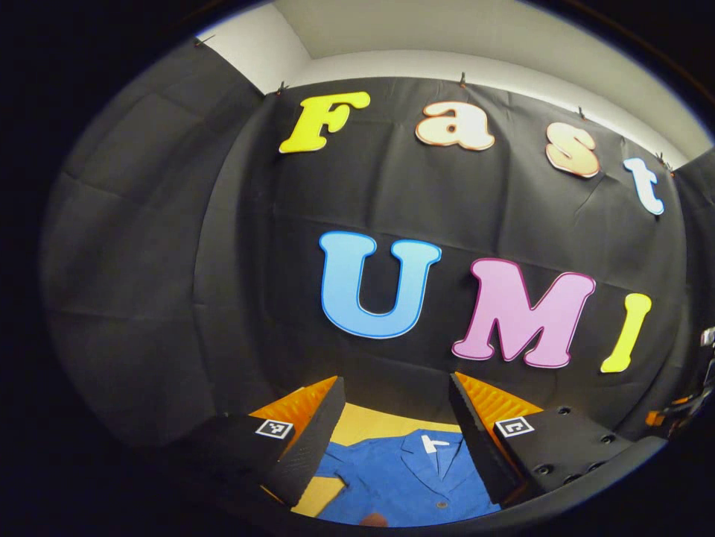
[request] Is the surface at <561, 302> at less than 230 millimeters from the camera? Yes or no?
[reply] No.
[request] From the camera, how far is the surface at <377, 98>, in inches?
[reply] Roughly 25.4 inches.
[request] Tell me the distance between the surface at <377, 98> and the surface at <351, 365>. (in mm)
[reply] It's about 1036 millimeters.
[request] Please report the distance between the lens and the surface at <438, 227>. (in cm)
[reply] It's roughly 58.0 centimeters from the lens.
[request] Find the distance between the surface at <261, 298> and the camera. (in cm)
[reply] Close to 79.2 centimeters.
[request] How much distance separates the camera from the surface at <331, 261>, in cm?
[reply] It's about 68.2 centimeters away.
